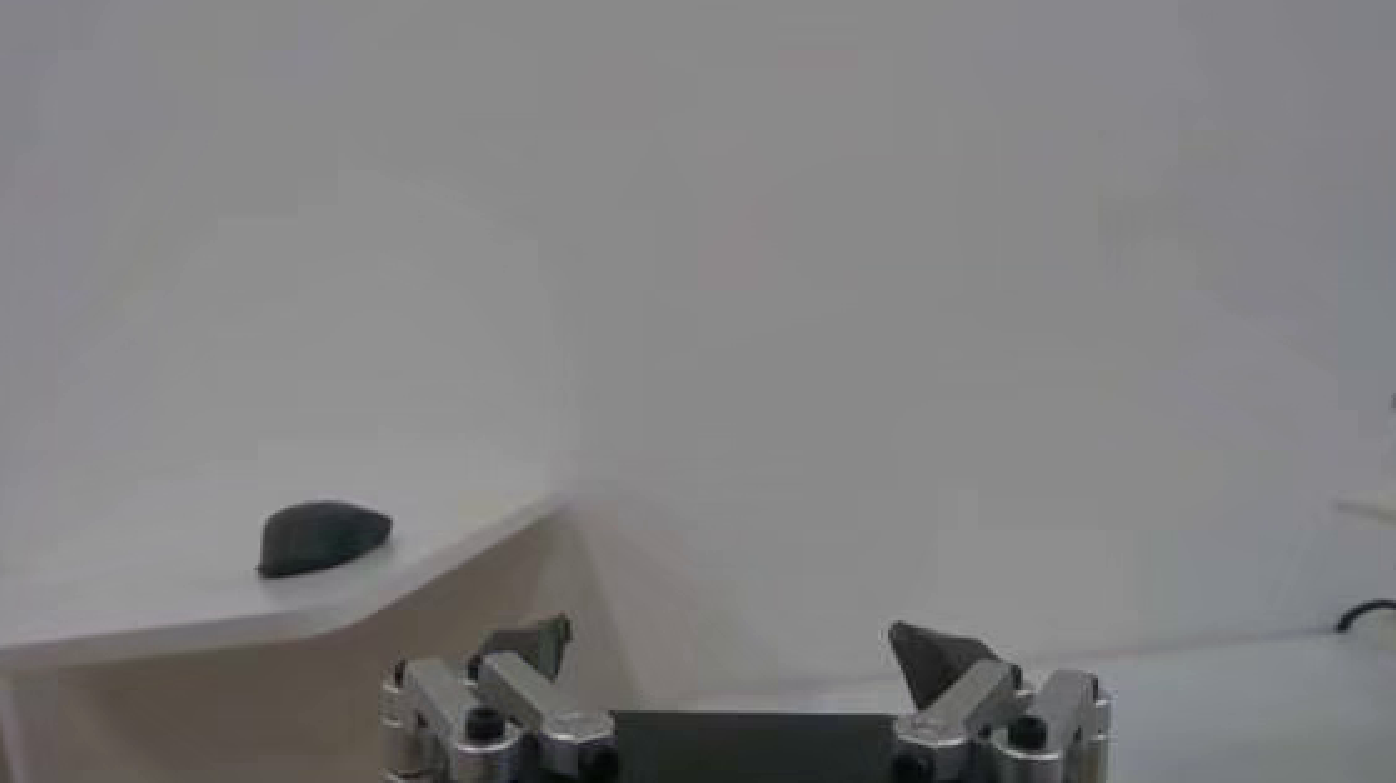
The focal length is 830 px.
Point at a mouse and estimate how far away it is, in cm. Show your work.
Position in the image: (321, 534)
Edge pixels: (262, 545), (390, 524)
Span in the image = √((390 − 262)² + (545 − 524)²) = 130 px
Real span ≈ 8.2 cm
Distance = focal length × real span ÷ span in the image = 830 × 8.2 ÷ 130 = 52.4 cm
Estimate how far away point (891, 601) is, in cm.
70.5
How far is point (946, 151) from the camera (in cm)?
64.8
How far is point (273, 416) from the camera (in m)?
0.760
